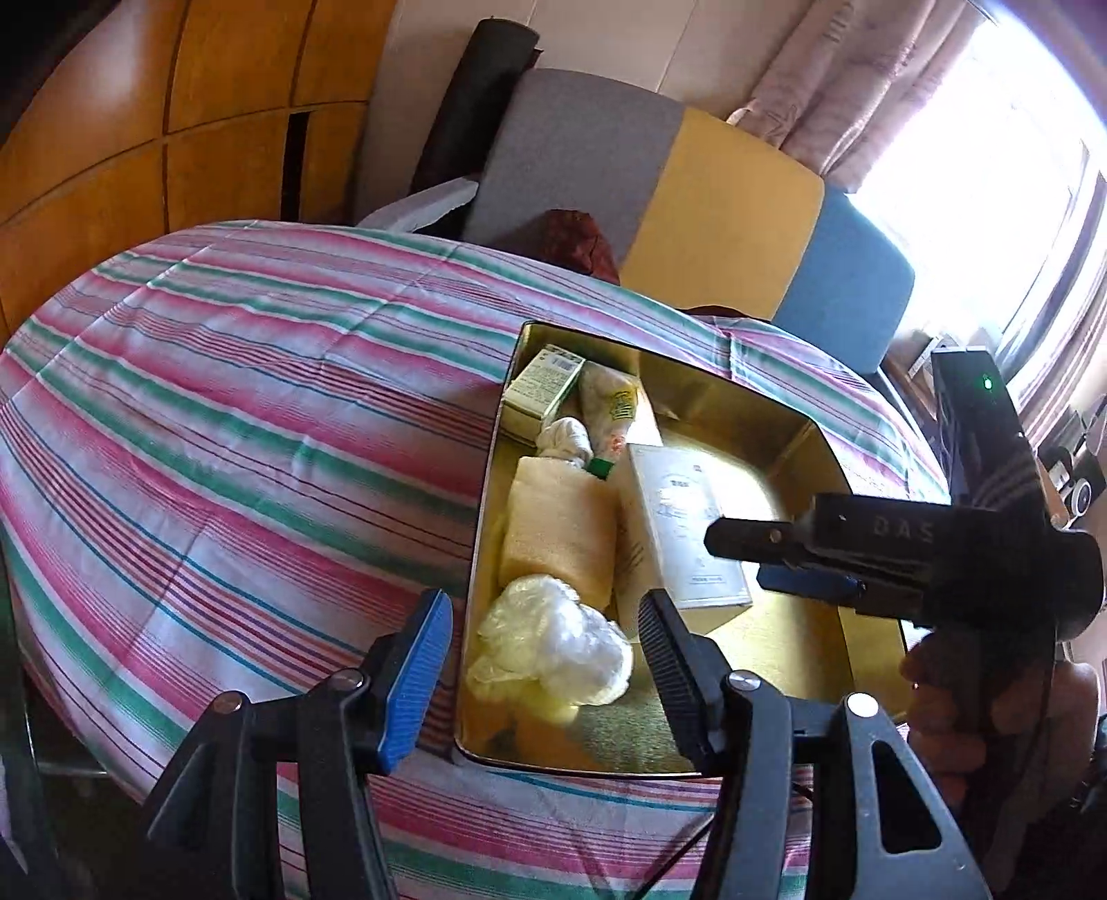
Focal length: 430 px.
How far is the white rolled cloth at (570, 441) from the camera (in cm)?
26.5
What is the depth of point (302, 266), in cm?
36.8
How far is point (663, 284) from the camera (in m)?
0.877
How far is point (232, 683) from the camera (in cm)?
13.8
